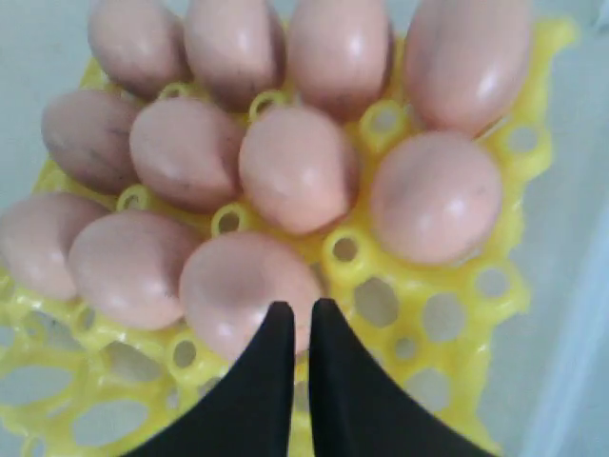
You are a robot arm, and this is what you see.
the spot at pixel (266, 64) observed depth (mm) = 190
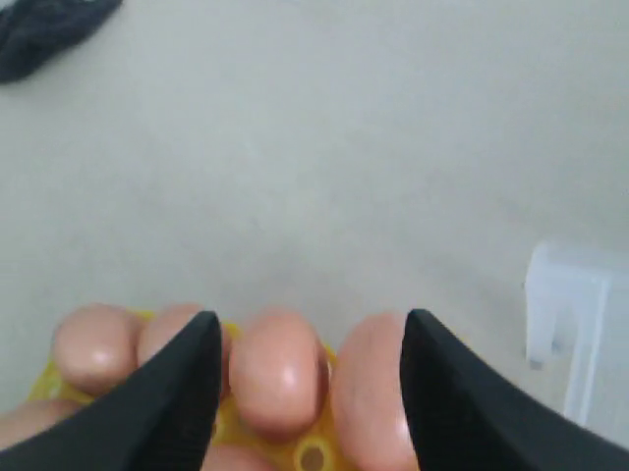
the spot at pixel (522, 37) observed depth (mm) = 374
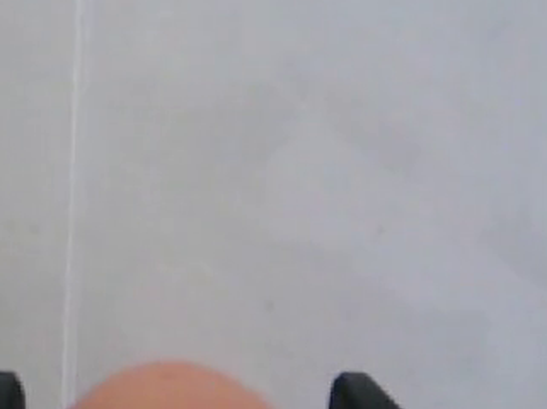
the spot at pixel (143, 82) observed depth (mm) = 147
